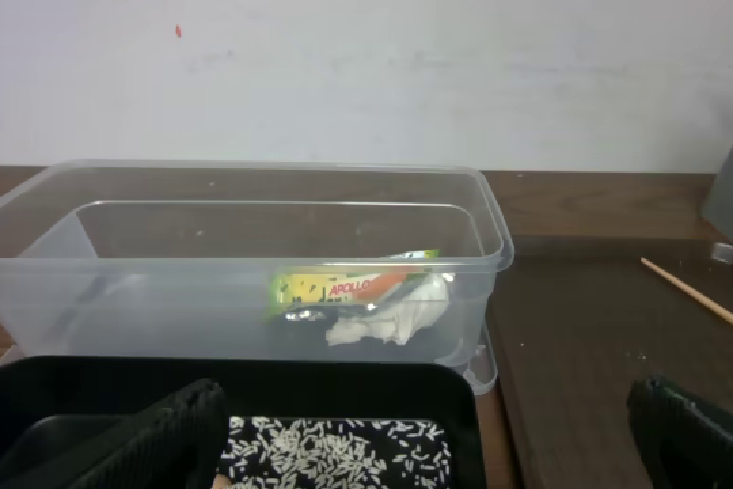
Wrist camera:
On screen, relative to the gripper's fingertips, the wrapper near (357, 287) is higher.
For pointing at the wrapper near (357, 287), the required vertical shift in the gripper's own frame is down.
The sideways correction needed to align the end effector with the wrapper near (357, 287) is 40 millimeters to the left.
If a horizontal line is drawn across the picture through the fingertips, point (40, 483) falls below it.
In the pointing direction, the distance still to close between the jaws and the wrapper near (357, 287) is 148 millimeters.
